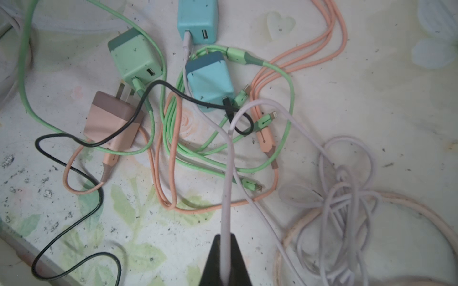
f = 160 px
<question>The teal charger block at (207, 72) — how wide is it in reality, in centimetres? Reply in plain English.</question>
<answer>Best guess: 4.0cm.</answer>
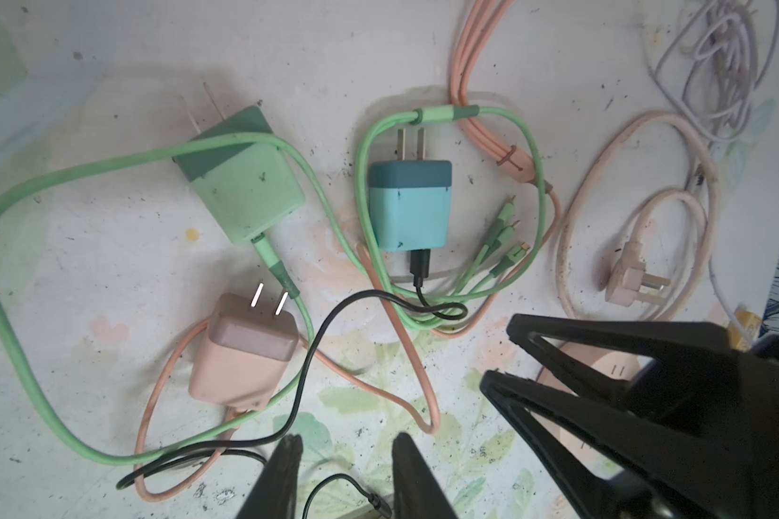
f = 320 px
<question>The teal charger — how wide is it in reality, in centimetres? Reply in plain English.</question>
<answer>Best guess: 4.5cm.</answer>
